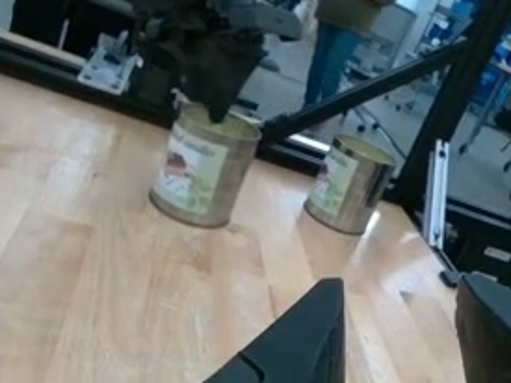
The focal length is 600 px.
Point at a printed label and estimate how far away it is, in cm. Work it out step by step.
Pixel: (184, 186)
Edge pixels: (179, 207), (200, 140)
Span in the image = √((200 − 179)² + (207 − 140)²) = 70 px
True span ≈ 6.3 cm
Distance from the camera = focal length × true span / span in the image = 600 × 6.3 / 70 = 54.0 cm
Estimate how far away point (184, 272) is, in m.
0.46
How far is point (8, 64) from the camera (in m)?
0.67
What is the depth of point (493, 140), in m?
5.08
